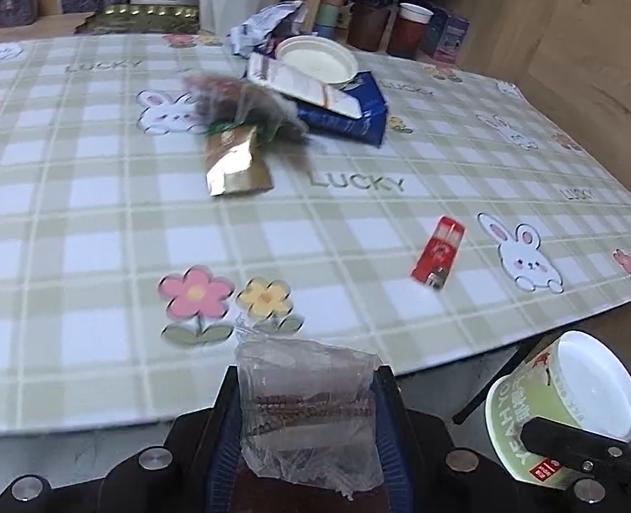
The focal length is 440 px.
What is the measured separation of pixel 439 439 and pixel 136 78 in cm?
46.5

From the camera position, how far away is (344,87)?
44.7 cm

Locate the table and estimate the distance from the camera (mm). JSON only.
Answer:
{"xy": [40, 190], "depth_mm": 265}

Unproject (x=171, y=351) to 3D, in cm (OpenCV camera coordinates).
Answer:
(-7.3, 4.8, 21.0)

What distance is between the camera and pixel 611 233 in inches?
18.06

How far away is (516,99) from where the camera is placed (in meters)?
0.769

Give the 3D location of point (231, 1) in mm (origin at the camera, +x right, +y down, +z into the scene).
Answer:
(-131, -405, 604)

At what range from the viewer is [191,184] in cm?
30.9

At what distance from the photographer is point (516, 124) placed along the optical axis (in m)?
0.635

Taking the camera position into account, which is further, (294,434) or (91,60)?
(91,60)

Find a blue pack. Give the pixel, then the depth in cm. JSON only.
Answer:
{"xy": [346, 115], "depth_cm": 38.7}

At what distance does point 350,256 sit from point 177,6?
28.70 inches

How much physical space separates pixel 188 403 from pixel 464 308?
7.59 inches

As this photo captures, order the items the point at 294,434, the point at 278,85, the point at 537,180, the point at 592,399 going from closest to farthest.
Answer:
the point at 294,434 → the point at 592,399 → the point at 278,85 → the point at 537,180

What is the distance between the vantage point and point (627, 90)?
63.3 cm

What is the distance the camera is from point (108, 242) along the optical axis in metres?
0.250

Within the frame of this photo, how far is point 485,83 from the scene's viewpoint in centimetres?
76.0

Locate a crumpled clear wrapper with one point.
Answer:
[306,411]

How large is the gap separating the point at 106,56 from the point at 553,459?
22.58 inches

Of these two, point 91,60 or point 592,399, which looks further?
point 91,60

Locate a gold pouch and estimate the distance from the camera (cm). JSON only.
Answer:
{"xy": [237, 162], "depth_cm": 29.9}

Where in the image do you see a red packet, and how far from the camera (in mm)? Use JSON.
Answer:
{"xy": [439, 252], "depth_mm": 309}
